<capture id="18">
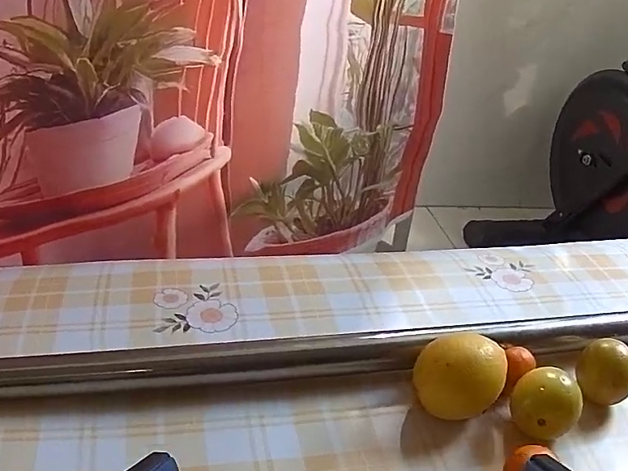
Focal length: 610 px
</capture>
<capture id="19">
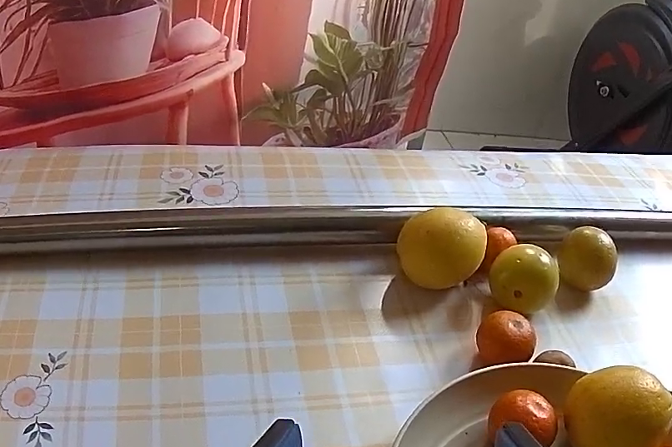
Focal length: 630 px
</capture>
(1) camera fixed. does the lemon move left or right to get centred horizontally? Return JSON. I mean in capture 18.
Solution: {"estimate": "left"}
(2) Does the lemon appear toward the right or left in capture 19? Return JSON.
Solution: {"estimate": "right"}
